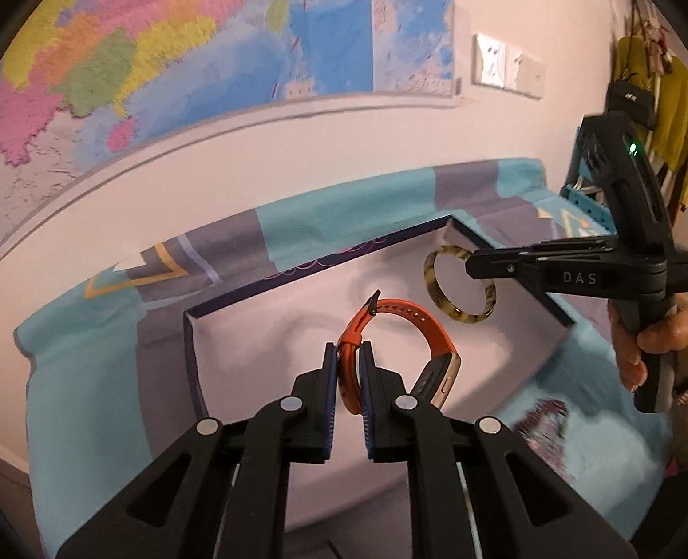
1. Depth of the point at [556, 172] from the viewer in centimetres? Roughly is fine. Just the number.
58
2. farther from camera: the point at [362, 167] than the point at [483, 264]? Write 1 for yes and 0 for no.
1
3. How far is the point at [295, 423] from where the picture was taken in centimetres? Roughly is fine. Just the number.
7
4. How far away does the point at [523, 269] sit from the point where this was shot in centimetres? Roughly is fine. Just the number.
14
